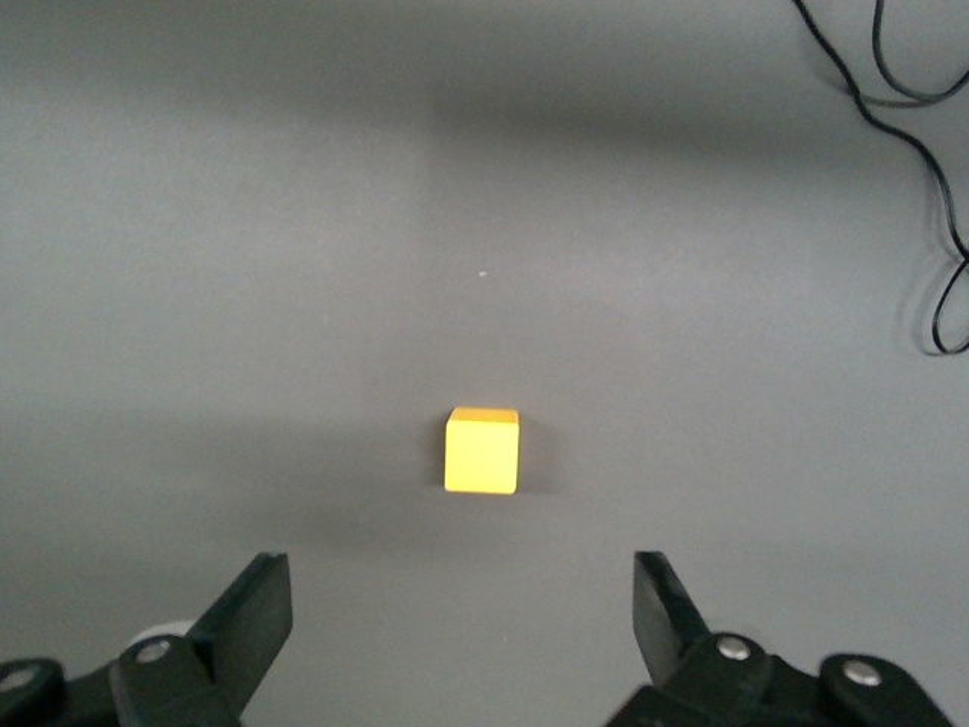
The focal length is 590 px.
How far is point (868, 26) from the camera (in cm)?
41.3
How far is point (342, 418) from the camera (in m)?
0.46
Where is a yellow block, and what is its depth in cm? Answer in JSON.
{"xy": [482, 435], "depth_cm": 40.3}
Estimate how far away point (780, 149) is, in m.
0.42
